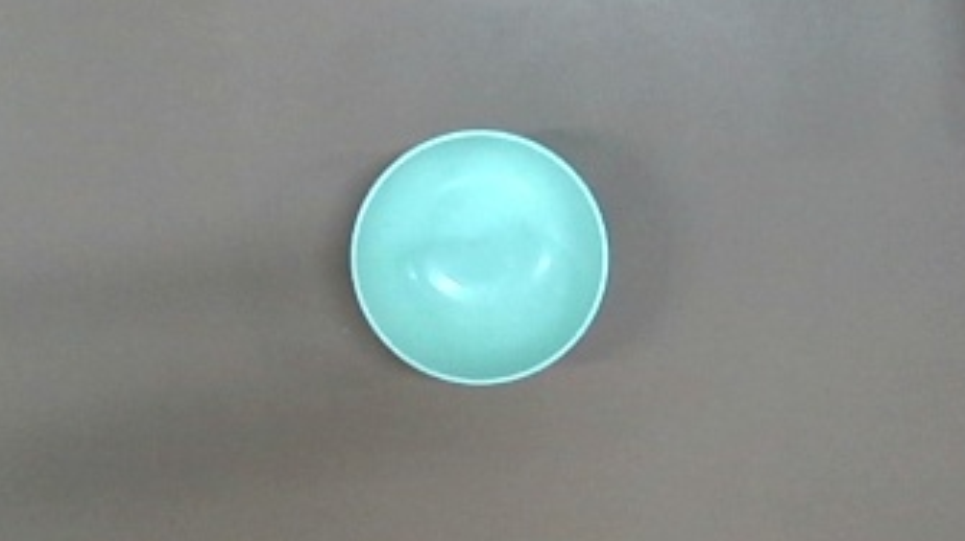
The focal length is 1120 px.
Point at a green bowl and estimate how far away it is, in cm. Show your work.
Location: (479, 257)
Edges: (352, 257), (609, 257)
Apparent size = 609 − 352 = 257 px
Physical size ≈ 14.0 cm
Depth = focal length × physical size / apparent size = 1120 × 14.0 / 257 = 61.0 cm
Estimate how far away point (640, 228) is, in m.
0.63
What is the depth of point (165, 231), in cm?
63.1
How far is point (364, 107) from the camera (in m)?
0.62
